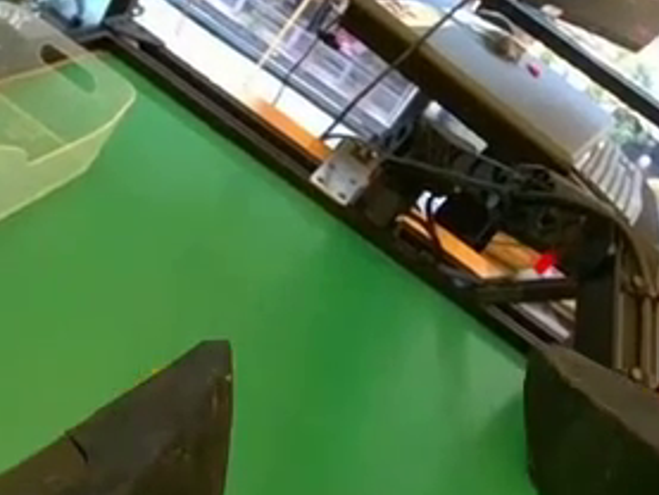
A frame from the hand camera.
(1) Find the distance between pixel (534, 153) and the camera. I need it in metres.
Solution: ~1.145 metres
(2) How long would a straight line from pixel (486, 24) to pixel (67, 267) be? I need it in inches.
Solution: ~45.7 inches
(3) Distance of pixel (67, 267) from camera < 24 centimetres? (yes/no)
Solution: No
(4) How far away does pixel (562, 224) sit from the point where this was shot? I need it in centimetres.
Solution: ~55.1 centimetres
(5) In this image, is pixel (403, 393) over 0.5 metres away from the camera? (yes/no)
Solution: Yes
